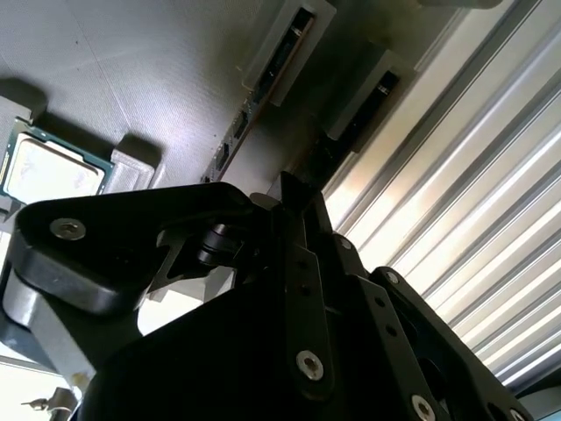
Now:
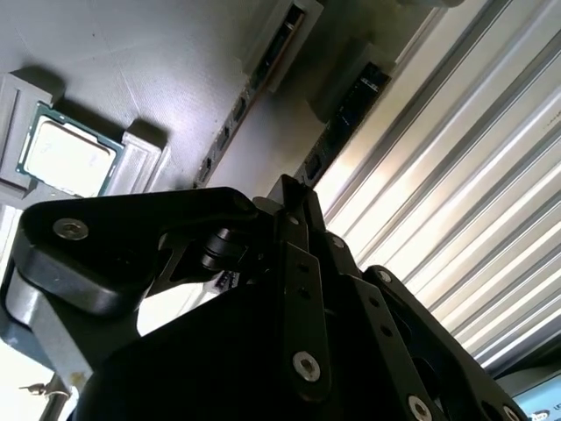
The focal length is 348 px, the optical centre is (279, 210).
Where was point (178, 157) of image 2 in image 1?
[174, 175]
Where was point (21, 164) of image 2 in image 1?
[1, 186]
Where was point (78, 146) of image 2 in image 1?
[62, 165]
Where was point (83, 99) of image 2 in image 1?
[68, 114]
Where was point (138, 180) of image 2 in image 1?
hidden
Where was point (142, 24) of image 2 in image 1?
[131, 30]
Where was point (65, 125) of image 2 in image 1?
[47, 143]
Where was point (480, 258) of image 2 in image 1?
[500, 277]
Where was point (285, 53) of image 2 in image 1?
[292, 62]
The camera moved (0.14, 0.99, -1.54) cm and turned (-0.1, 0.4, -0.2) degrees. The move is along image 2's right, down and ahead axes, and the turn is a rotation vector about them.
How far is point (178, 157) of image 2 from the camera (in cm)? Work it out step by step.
Same point in image 1: (174, 175)
Lens distortion: small
Without the rotation = (174, 175) rotated by (0.1, -0.4, 0.2) degrees = (171, 174)
Disparity in y = 174 − 157 = 17 px
Pixels from centre = 174 − 210 = -36 px
Depth = (focal length × move down − pixels from centre × move ahead) ÷ disparity = (348 × 0.99 − (-36) × (-1.54)) ÷ 17 = (344.52 − 55.44) ÷ 17 = 289.08 ÷ 17 = 17.0 cm
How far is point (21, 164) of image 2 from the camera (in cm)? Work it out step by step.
Same point in image 1: (1, 186)
Lens distortion: small
Without the rotation = (1, 186) rotated by (0.1, -0.4, 0.2) degrees = (-3, 184)
Disparity in x = -3 − 21 = -24 px
Pixels from centre = -3 − 279 = -282 px
Depth = (focal length × move right − pixels from centre × move ahead) ÷ disparity = (348 × 0.14 − (-282) × (-1.54)) ÷ (-24) = (48.72 − 434.28) ÷ (-24) = -385.56 ÷ (-24) = 16.1 cm
